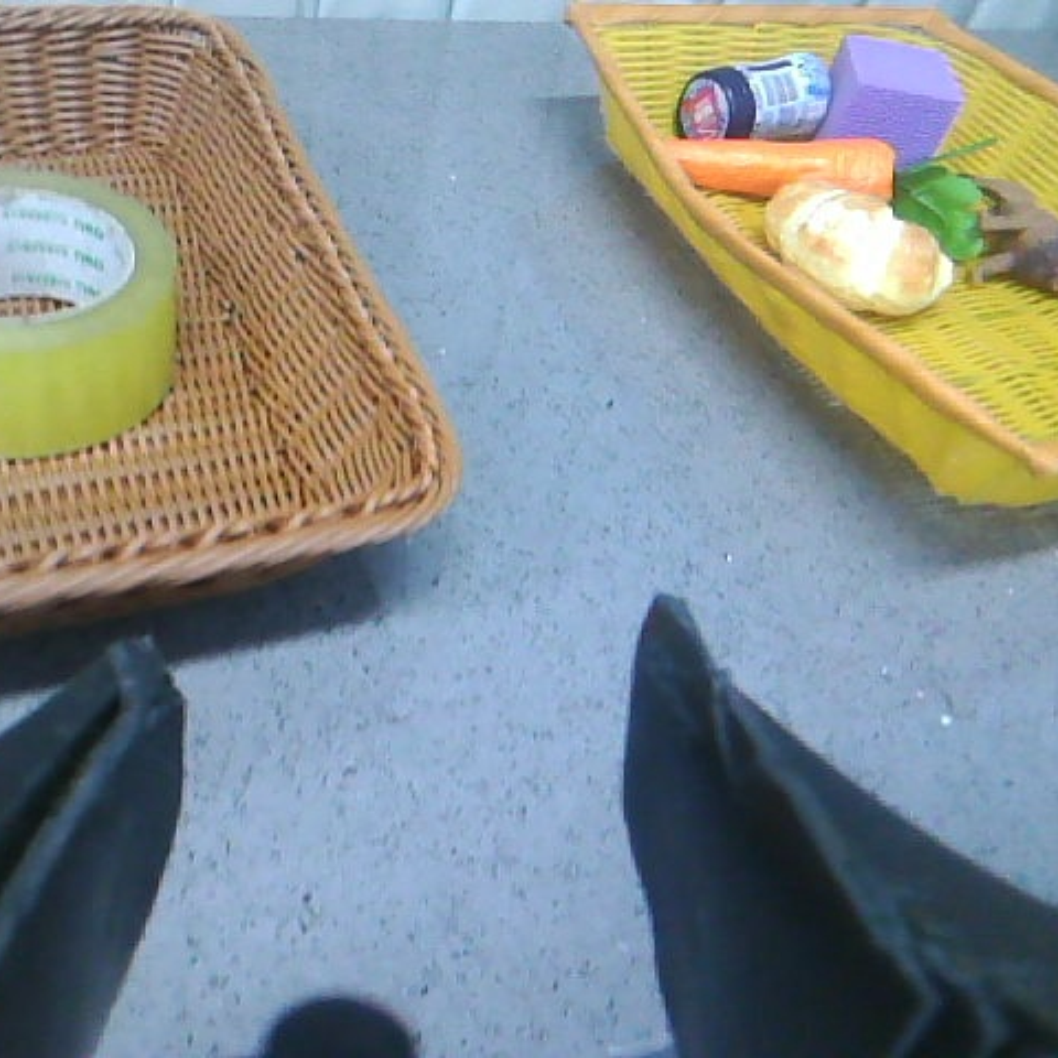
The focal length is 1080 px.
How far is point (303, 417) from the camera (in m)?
0.403
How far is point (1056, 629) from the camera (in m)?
0.421
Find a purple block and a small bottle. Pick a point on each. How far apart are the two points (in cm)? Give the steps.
Purple block: at (900, 98), depth ≈ 60.3 cm
Small bottle: at (759, 100), depth ≈ 61.4 cm
Difference across the image ≈ 7.4 cm
Depth difference = 61.4 - 60.3 = 1.1 cm
Distance = sqrt(difference across the image^2 + depth difference^2) = sqrt(7.4^2 + 1.1^2) = 7.5 cm
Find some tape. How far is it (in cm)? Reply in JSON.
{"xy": [47, 384], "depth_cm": 35.7}
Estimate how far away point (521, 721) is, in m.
0.353
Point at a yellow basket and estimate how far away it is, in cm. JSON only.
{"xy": [1003, 386], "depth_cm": 50.9}
